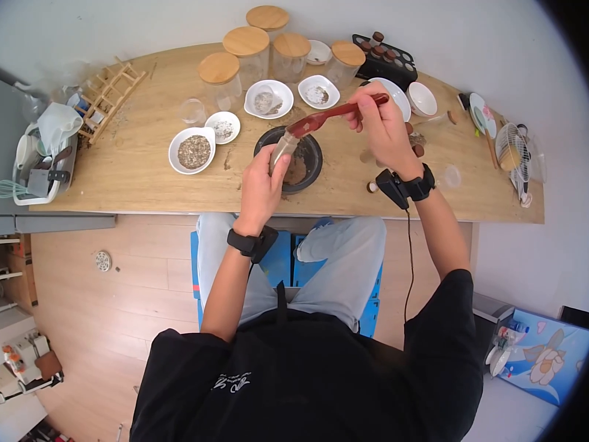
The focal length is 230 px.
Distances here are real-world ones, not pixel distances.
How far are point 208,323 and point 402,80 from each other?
2.532ft

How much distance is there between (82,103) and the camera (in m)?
0.403

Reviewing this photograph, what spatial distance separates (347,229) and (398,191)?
37.2cm

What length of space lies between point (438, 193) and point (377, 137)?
130 mm

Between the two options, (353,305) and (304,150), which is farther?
(353,305)

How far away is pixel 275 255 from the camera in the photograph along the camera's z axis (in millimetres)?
1094

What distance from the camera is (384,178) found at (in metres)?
0.329

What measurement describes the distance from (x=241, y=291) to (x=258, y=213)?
0.139 metres

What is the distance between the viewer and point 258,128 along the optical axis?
519 mm

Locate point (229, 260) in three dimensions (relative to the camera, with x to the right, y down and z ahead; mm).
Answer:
(-105, 64, 354)

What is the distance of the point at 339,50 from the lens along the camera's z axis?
0.418 m

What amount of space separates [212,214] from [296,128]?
37.2 centimetres

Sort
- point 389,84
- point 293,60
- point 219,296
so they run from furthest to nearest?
point 389,84
point 293,60
point 219,296

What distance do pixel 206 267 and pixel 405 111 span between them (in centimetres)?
68.9

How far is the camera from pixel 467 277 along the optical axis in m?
0.295

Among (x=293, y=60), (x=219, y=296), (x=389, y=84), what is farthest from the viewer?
(x=389, y=84)

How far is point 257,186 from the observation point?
1.118ft

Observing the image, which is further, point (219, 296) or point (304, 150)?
point (304, 150)

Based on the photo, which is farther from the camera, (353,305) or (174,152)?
(353,305)

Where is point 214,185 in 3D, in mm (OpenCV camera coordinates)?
(-185, -83, 500)

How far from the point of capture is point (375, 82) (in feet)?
0.734

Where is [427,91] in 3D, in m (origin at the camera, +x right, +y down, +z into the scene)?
(0.431, -0.395, 0.533)

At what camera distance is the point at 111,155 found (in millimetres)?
462
